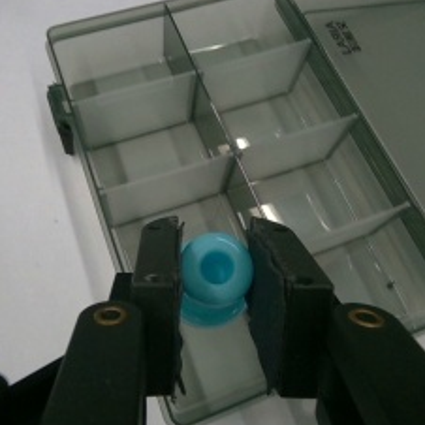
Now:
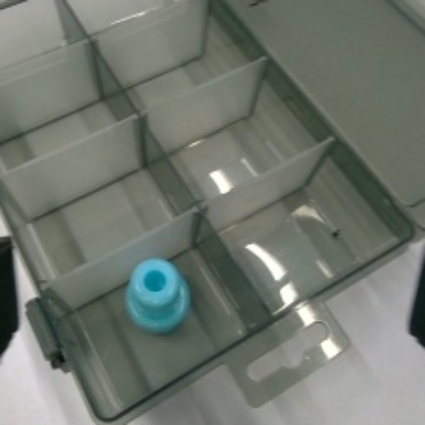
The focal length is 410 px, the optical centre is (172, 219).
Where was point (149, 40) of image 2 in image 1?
[247, 76]
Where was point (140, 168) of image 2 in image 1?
[218, 193]
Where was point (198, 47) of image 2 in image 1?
[287, 85]
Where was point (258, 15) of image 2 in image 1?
[350, 65]
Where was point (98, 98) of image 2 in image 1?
[187, 120]
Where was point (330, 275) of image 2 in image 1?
hidden
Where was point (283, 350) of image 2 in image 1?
hidden
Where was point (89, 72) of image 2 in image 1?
[187, 98]
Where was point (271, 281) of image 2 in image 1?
hidden
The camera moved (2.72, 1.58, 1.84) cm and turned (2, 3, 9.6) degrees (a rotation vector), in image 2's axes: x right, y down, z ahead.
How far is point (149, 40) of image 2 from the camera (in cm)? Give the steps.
In image 1: (247, 76)
Lens distortion: small
With the camera's turn undone = (247, 76) rotated by (-2, -3, -9.6) degrees = (201, 84)
Disparity in x = 201 - 149 = 52 px
Pixels from centre = 201 - 172 = 29 px
Depth = (focal length · move right - pixels from centre · move ahead) / disparity = (410 · 2.72 - 29 · 1.84) / 52 = (1115.2 - 53.36) / 52 = 1061.84 / 52 = 20.4 cm
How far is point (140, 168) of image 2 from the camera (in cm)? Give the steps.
In image 1: (218, 193)
Lens distortion: small
With the camera's turn undone = (218, 193) rotated by (-2, -3, -9.6) degrees = (193, 202)
Disparity in x = 193 - 140 = 53 px
Pixels from centre = 193 - 172 = 21 px
Depth = (focal length · move right - pixels from centre · move ahead) / disparity = (410 · 2.72 - 21 · 1.84) / 53 = (1115.2 - 38.64) / 53 = 1076.56 / 53 = 20.3 cm
